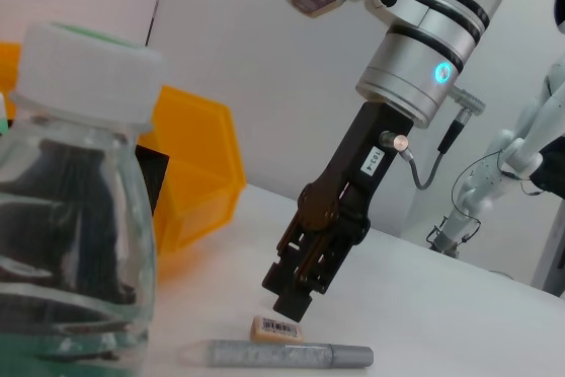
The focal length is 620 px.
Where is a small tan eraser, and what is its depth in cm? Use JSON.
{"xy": [266, 330], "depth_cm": 40.1}
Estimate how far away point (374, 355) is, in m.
0.43
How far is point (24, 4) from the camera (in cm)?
57.8
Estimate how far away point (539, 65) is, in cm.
238.2
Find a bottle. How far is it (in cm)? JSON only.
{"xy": [77, 249], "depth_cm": 14.5}
